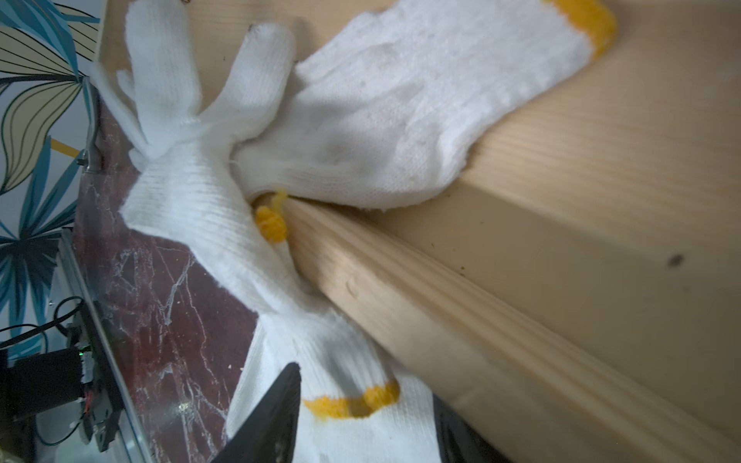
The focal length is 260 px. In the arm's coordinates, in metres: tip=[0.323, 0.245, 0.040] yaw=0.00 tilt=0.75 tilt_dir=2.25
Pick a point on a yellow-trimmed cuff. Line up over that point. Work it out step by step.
Yellow-trimmed cuff: pixel (352, 404)
Going straight down, the gripper lands at: (366, 376)
Gap right in the picture ≈ -0.005 m
Gap up in the picture ≈ -0.010 m
Picture right, in the arm's axes = (cos(yaw), sin(yaw)) = (cos(0.00), sin(0.00)) = (1.000, 0.000)
Picture up, in the arm's axes = (-sin(yaw), cos(yaw)) = (0.000, 1.000)
Move = gap right × picture right + gap up × picture up = -0.005 × (1.000, 0.000) + (-0.010) × (0.000, 1.000) = (-0.005, -0.010) m
Goal = tip + move = (0.323, 0.245) + (-0.005, -0.010) = (0.318, 0.235) m
Length of the move = √((-0.005)² + (-0.010)²) = 0.011 m
Lined up already (within 0.02 m)? 0.011 < 0.02, so yes
